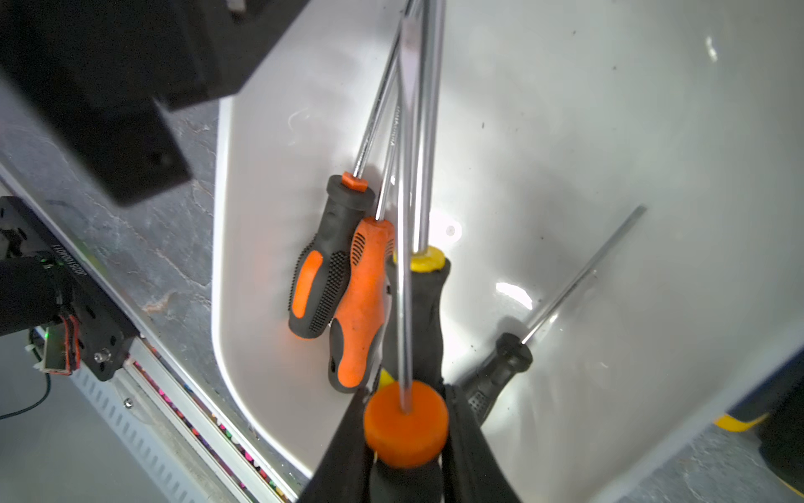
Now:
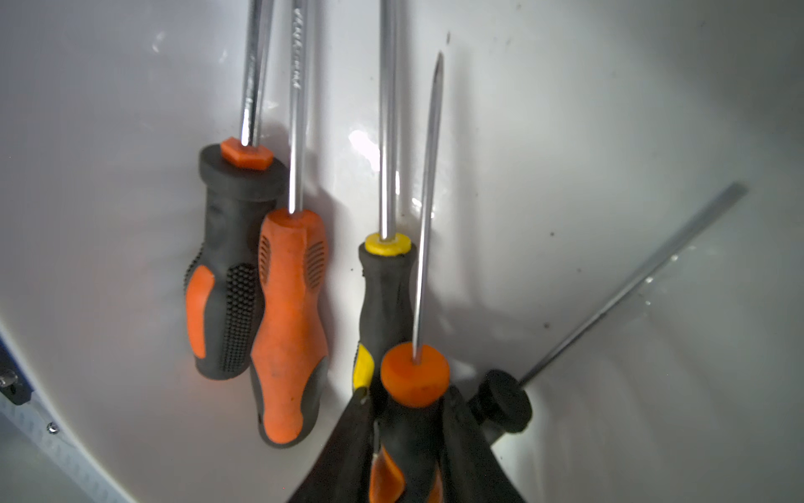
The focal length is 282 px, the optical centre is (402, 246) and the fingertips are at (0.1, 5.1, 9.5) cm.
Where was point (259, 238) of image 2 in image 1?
[354, 235]
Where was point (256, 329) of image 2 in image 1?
[340, 298]
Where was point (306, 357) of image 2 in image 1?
[374, 320]
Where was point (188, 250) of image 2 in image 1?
[303, 242]
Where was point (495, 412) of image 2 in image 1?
[508, 357]
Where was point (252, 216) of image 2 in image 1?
[353, 219]
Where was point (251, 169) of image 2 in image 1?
[357, 190]
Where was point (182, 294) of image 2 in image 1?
[293, 272]
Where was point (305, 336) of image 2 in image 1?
[375, 304]
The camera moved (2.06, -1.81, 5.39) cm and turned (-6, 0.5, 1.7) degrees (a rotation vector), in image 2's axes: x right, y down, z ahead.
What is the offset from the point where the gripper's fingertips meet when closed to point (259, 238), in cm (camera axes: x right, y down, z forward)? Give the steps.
Match in image 1: (354, 235)
Lens distortion: small
With the camera's turn undone = (354, 235) rotated by (6, -0.5, -1.7) degrees = (350, 207)
Shift in x = 350 − 259 = 91 px
Pixels from centre = 350 − 402 = -52 px
Depth = (focal length × move right − pixels from centre × move ahead) ÷ shift = (282 × 2.06 − (-52) × 5.39) ÷ 91 = (580.92 − (-280.28)) ÷ 91 = 861.2 ÷ 91 = 9.5 cm
Right of the camera = (x − centre x) × depth ÷ focal length = (259 − 402) × 9.5 ÷ 282 = -4.8 cm
Down from the camera = (y − centre y) × depth ÷ focal length = (238 − 246) × 9.5 ÷ 282 = -0.3 cm
From the fingertips = (right, down, depth) − fingertips = (-4.8, -0.3, 9.5) − (0.1, 5.1, 9.5) = (-4.9, -5.4, 0.0) cm
Between the fingers? no
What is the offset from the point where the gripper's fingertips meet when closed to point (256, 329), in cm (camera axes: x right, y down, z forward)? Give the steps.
Match in image 1: (340, 298)
Lens distortion: small
With the camera's turn undone = (340, 298) rotated by (6, -0.5, -1.7) degrees = (339, 270)
Shift in x = 339 − 256 = 83 px
Pixels from centre = 339 − 402 = -63 px
Depth = (focal length × move right − pixels from centre × move ahead) ÷ shift = (282 × 2.06 − (-63) × 5.39) ÷ 83 = (580.92 − (-339.57)) ÷ 83 = 920.49 ÷ 83 = 11.1 cm
Right of the camera ≈ -5.7 cm
Down from the camera ≈ 3.1 cm
From the fingertips = (right, down, depth) − fingertips = (-5.7, 3.1, 11.1) − (0.1, 5.1, 9.5) = (-5.8, -2.0, 1.6) cm
Between the fingers? no
